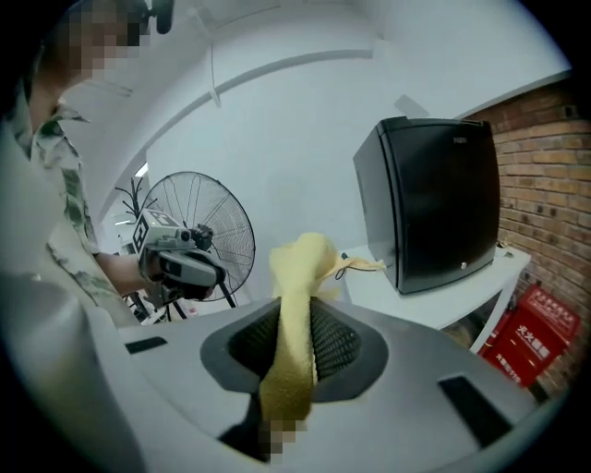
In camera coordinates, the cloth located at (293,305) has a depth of 9.7 cm.
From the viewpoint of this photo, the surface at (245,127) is 81.1 cm away.
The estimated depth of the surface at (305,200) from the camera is 88.4 cm.
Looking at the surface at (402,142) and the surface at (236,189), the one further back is the surface at (236,189).
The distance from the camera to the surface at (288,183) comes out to 87.2 cm.
